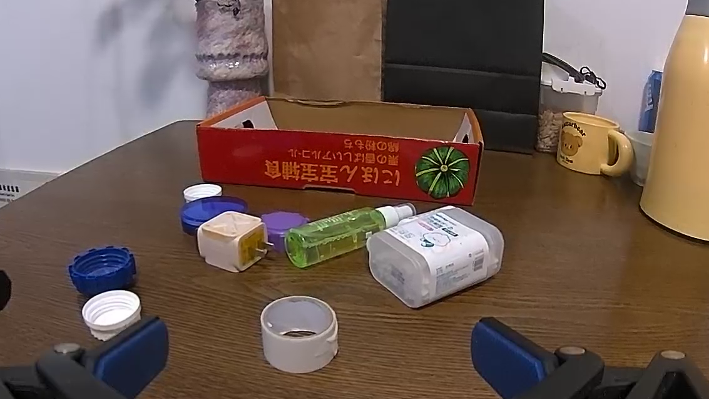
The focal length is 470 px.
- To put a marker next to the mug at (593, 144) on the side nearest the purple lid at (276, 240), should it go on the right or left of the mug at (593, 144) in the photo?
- left
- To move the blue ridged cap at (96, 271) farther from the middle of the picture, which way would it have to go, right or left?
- left
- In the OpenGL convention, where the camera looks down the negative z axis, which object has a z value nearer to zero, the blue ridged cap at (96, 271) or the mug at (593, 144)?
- the blue ridged cap
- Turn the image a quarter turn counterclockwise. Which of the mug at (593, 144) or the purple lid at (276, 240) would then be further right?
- the purple lid
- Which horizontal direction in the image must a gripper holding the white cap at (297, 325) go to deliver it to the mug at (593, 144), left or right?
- right
